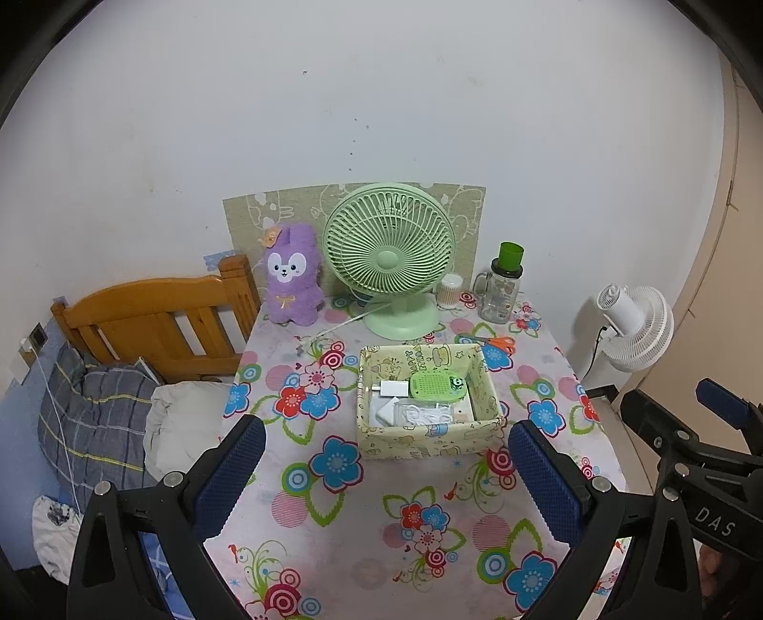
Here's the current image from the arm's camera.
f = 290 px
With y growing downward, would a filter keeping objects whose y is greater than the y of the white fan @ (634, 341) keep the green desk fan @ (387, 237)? no
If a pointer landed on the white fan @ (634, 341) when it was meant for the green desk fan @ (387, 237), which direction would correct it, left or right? left
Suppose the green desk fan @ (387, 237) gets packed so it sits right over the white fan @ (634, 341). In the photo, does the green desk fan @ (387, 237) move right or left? right
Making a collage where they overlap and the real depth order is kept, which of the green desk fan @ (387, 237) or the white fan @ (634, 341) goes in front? the green desk fan
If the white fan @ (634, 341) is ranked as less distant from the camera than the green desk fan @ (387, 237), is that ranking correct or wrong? wrong
